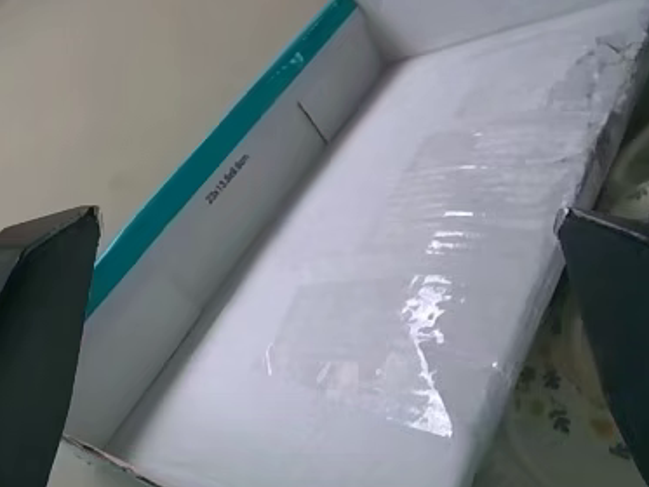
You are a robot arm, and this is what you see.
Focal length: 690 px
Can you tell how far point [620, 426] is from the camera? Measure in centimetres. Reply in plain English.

Roughly 9.1 cm.

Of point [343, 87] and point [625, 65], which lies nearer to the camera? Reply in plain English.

That would be point [625, 65].

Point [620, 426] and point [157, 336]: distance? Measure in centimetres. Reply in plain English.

Straight line: 13.7 cm.

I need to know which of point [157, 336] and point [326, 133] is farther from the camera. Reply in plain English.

Probably point [326, 133].

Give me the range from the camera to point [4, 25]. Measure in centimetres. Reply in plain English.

It's roughly 30.1 cm from the lens.

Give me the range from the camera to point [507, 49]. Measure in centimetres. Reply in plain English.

Maybe 22.6 cm.

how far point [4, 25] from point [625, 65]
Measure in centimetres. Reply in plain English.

My estimate is 26.3 cm.

